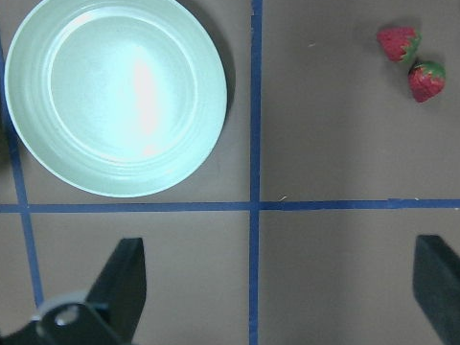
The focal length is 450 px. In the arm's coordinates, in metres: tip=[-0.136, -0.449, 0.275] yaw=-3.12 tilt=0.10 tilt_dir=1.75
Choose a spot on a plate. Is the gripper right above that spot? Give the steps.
Plate: at (116, 80)
Spot straight below the gripper: (259, 90)
Error right in the image ≈ -0.133 m
Error up in the image ≈ 0.014 m
Image right, in the arm's axes = (cos(yaw), sin(yaw)) = (cos(-3.12), sin(-3.12)) = (-1.000, -0.022)
Image up, in the arm's axes = (-sin(yaw), cos(yaw)) = (0.022, -1.000)
Move = error right × image right + error up × image up = -0.133 × (-1.000, -0.022) + 0.014 × (0.022, -1.000) = (0.133, -0.011) m
Target = tip + move = (-0.136, -0.449) + (0.133, -0.011) = (-0.003, -0.460) m
Distance to move = √(0.133² + (-0.011)²) = 0.133 m
Lined up (within 0.02 m)? 0.133 ≥ 0.02, so no
